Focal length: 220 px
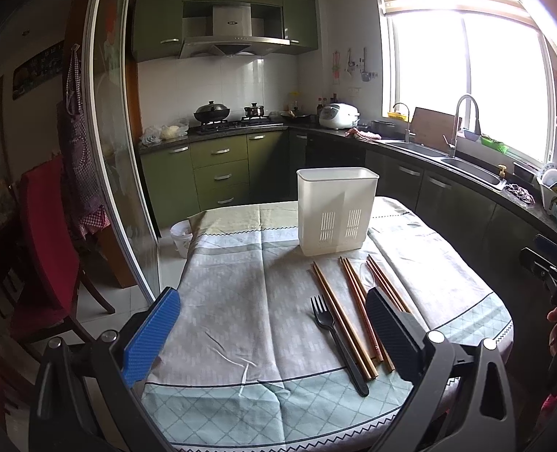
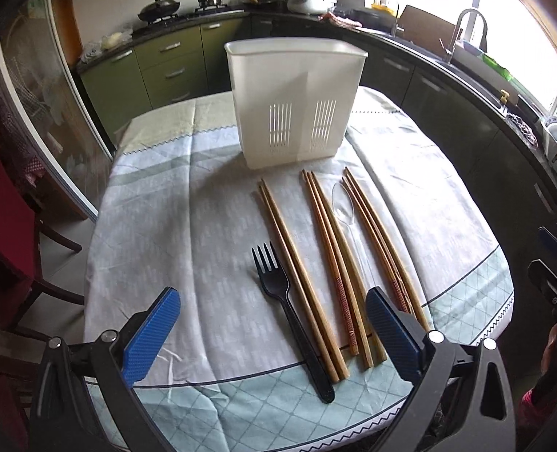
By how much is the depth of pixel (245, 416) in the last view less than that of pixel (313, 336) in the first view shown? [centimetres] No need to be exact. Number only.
14
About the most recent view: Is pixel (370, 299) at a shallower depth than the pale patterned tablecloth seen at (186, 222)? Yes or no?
Yes.
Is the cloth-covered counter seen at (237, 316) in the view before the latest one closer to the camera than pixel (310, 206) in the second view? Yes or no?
No.
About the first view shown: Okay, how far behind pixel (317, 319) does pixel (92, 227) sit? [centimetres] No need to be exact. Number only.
62
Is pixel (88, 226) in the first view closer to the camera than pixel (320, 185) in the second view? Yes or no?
No.
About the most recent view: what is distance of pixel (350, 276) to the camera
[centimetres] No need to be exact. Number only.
22
